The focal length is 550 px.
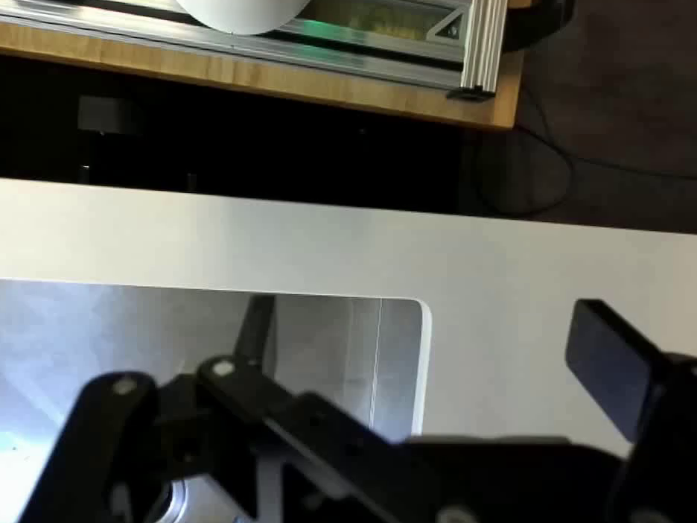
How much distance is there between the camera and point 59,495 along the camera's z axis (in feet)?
0.258

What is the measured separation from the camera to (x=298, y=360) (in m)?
0.663

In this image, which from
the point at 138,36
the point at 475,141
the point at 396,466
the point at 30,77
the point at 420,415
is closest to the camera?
the point at 396,466

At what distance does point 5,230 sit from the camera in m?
0.421

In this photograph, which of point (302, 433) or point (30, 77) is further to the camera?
point (30, 77)

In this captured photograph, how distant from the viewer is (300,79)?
64.8cm

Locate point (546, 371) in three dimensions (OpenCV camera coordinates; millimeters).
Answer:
(193, 108, 547)

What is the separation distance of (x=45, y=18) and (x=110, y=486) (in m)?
0.641

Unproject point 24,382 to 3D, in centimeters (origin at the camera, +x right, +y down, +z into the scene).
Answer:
(-36.8, 13.8, 60.2)

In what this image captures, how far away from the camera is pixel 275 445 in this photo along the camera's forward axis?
9.0 centimetres

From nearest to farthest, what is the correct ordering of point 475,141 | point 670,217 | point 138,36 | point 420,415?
1. point 420,415
2. point 138,36
3. point 475,141
4. point 670,217

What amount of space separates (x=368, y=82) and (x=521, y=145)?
109.5 centimetres

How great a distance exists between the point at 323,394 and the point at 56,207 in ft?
1.250

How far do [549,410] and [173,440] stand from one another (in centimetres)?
51.4

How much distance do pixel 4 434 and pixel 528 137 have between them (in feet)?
4.911

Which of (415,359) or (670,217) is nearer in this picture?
(415,359)

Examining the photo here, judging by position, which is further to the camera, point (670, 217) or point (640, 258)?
point (670, 217)

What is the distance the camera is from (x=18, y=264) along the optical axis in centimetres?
42.6

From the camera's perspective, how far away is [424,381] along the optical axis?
528 millimetres

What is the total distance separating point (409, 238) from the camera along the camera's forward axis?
49.4 centimetres

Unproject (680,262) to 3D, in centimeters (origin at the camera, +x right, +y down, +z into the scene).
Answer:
(32.9, 0.1, 56.2)

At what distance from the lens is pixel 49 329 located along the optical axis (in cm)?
60.1

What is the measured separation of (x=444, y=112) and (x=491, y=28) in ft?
0.351
